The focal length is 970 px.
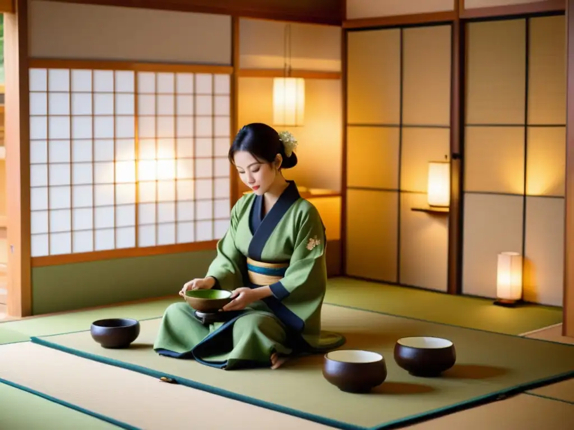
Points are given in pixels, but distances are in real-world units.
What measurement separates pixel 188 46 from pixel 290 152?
2049 mm

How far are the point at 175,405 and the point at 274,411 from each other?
0.43 meters

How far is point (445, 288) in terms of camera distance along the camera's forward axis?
730cm

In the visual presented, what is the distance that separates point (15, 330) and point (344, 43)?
3602 mm

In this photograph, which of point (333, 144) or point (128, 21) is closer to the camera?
point (128, 21)

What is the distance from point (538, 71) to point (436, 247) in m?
1.52

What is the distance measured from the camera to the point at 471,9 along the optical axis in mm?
6965

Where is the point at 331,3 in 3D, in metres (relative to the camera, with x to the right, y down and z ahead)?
(0.36, -1.72, 7.92)

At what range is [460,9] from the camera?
7.02 meters

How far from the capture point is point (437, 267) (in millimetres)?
7355

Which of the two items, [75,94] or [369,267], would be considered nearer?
[75,94]

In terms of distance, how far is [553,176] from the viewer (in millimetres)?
6652

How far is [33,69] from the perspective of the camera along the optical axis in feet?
20.6

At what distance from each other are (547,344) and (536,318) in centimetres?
91

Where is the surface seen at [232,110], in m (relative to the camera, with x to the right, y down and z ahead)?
(-0.41, -0.79, 7.30)

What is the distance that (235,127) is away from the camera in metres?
7.32

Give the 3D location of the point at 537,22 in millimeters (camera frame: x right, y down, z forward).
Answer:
(1711, -1313, 6637)

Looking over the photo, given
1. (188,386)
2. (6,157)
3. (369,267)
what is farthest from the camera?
(369,267)

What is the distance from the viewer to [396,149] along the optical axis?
24.9 ft

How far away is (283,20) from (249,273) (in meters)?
2.82

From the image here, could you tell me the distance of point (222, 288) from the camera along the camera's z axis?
533 centimetres

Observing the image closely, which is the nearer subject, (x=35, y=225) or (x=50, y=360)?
(x=50, y=360)

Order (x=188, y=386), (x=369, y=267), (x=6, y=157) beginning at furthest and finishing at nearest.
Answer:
1. (x=369, y=267)
2. (x=6, y=157)
3. (x=188, y=386)
